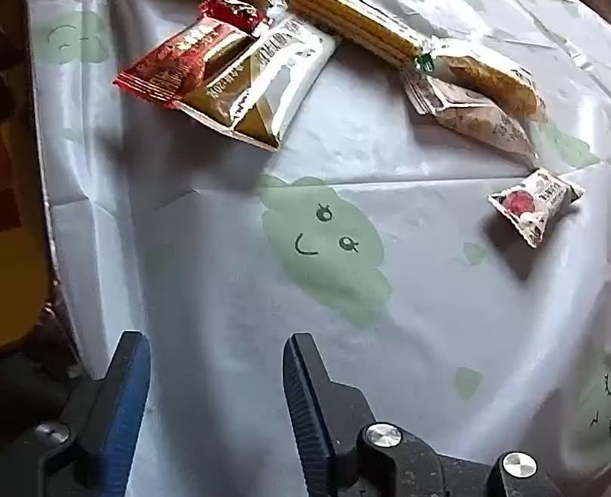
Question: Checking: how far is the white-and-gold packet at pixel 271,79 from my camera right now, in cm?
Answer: 19.7 cm

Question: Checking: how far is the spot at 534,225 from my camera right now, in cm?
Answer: 19.8 cm

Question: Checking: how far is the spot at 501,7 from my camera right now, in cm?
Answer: 43.7 cm

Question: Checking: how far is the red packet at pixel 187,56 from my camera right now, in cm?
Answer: 18.6 cm

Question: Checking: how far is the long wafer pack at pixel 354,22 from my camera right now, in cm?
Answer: 25.5 cm

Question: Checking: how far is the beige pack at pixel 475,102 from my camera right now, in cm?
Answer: 24.9 cm

